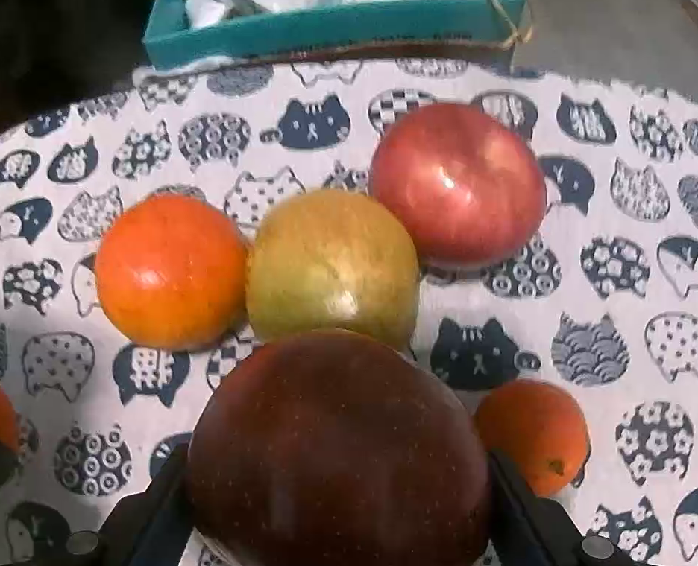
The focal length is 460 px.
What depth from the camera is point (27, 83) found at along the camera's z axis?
0.468m

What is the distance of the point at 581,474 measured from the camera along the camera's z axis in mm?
161

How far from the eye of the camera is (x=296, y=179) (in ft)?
0.769

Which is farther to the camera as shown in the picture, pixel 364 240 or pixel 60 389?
pixel 60 389

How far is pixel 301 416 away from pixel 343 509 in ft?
0.059

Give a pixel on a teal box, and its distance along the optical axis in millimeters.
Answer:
(330, 30), 361 millimeters

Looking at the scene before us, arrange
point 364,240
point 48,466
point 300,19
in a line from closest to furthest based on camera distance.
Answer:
point 364,240
point 48,466
point 300,19

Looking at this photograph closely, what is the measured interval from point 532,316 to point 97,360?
0.205m

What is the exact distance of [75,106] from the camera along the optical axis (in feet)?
0.846

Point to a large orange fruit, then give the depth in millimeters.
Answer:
(170,272), 160 millimeters

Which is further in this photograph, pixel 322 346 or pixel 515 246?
pixel 515 246

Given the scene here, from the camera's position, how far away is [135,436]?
0.589 ft

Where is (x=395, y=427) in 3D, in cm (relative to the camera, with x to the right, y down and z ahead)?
(0.8, 2.6, 7.8)

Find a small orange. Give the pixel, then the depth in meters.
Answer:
[535, 436], 0.140 meters

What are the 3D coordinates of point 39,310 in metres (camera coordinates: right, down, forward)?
(-0.162, 0.010, 0.203)

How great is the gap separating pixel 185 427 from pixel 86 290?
0.091m

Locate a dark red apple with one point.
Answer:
(338, 474)

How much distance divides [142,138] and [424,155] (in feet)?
0.579

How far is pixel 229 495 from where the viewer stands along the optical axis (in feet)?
0.257

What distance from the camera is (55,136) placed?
0.830 feet

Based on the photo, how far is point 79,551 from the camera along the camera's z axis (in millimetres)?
61

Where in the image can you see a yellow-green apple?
(334, 272)
